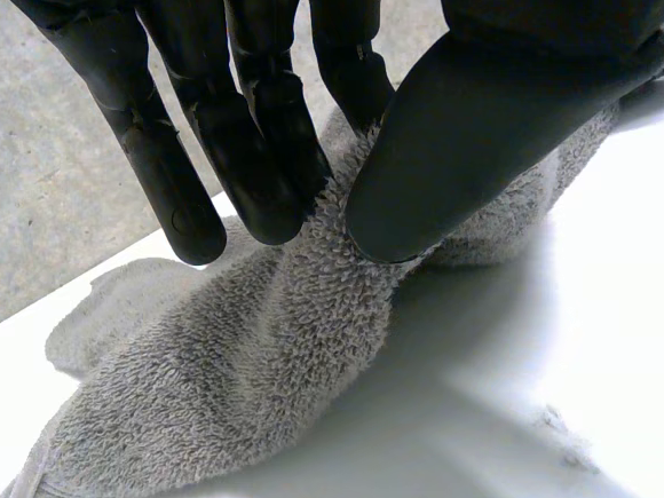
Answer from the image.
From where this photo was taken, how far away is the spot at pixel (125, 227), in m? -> The depth is 0.686 m.
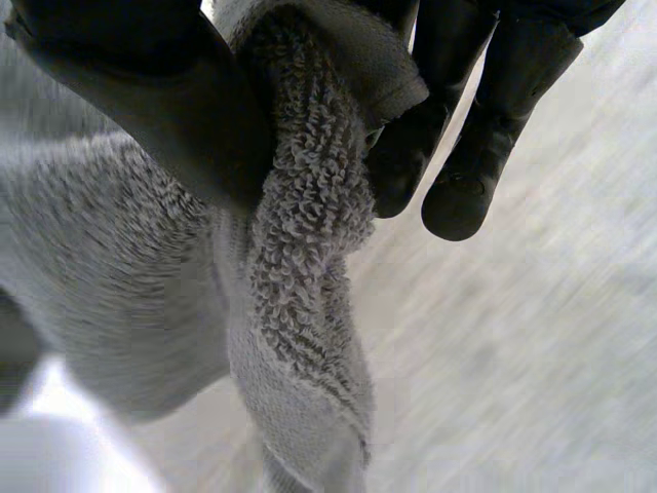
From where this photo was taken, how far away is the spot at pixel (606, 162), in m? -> The depth is 0.541 m.
